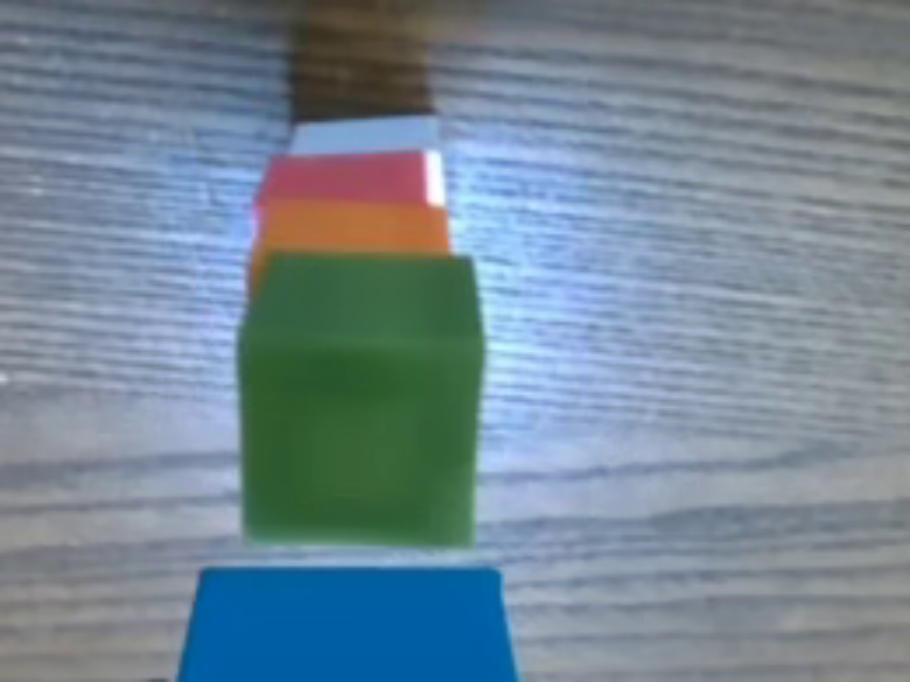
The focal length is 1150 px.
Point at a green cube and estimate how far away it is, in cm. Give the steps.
Pixel: (358, 337)
Endpoints: (358, 544), (364, 257)
Apparent span = √((364 - 358)² + (544 - 257)²) = 287 px
True span ≈ 3.4 cm
Depth = focal length · true span / apparent span = 1150 · 3.4 / 287 = 13.6 cm
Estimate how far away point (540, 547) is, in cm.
25.2
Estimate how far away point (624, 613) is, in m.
0.259
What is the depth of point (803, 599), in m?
0.256
